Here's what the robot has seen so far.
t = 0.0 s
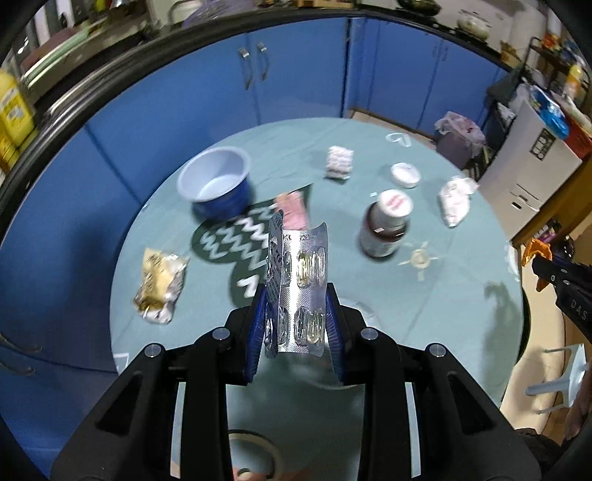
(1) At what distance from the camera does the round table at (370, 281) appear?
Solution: ~0.219 m
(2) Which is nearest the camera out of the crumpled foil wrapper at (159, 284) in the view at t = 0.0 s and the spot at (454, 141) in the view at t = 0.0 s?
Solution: The crumpled foil wrapper at (159, 284) in the view at t = 0.0 s
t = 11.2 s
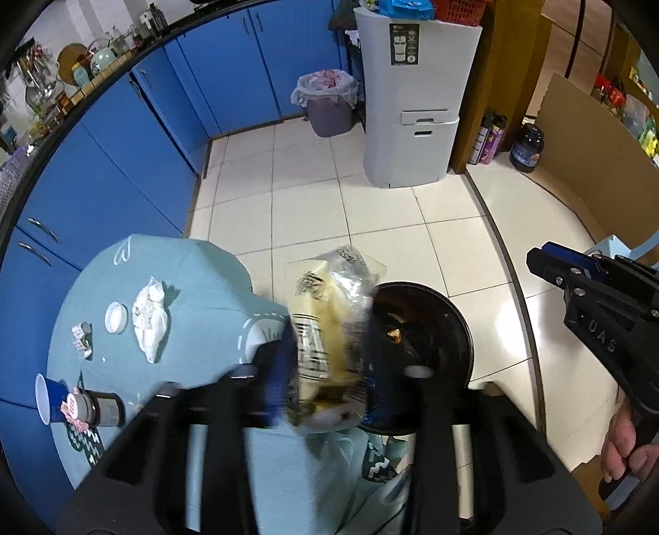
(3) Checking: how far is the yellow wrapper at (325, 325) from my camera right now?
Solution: ~0.095 m
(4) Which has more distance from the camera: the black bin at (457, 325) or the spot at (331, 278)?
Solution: The black bin at (457, 325)
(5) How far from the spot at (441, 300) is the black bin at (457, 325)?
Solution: ~0.049 m
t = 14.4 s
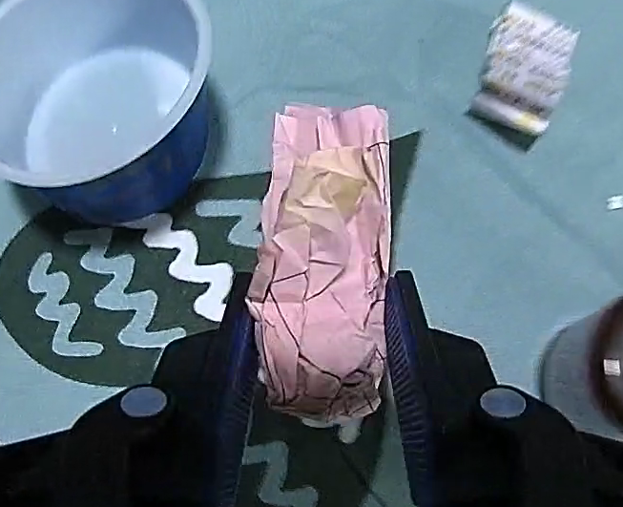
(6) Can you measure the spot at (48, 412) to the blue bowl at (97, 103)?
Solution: ~0.114 m
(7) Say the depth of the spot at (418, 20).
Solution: ~0.231 m
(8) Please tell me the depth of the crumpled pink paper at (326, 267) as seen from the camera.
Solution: ~0.108 m
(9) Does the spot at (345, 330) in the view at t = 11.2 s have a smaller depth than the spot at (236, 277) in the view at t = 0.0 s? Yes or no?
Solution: Yes
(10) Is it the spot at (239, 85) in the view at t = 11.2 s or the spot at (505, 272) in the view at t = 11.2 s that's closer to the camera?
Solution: The spot at (505, 272) in the view at t = 11.2 s
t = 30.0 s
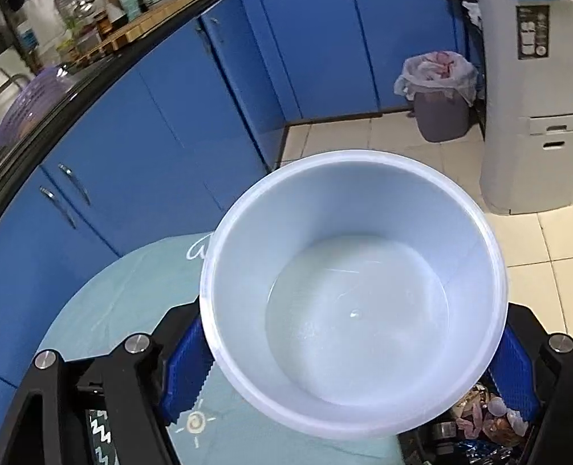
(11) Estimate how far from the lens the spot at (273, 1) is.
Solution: ~1.202 m
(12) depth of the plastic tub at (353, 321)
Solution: ~0.121 m
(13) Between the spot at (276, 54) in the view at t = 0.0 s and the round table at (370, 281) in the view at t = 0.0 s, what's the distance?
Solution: ~0.595 m
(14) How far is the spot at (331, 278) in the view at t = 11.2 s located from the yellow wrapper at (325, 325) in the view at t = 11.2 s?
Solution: ~0.019 m
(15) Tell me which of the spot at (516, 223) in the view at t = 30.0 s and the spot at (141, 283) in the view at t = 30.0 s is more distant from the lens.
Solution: The spot at (516, 223) in the view at t = 30.0 s
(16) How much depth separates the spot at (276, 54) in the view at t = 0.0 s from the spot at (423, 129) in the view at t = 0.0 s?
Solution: ~0.810 m
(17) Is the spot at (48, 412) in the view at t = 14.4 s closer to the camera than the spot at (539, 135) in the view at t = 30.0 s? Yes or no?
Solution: Yes
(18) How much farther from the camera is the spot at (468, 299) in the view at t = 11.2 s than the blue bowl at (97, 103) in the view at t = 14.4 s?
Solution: 0.577 m
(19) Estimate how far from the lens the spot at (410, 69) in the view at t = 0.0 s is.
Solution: ~0.971 m
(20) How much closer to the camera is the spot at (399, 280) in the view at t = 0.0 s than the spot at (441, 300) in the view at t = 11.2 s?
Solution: 0.126 m
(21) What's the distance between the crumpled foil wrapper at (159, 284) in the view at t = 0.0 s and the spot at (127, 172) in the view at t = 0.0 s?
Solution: ~0.217 m
